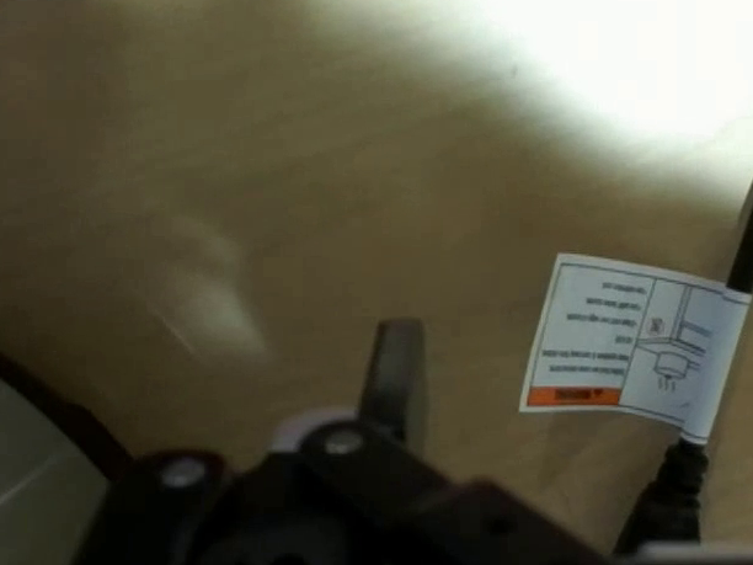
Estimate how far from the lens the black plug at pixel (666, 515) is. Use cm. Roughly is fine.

Approximately 26 centimeters.

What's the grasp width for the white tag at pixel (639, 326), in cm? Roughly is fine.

Approximately 6 centimeters.

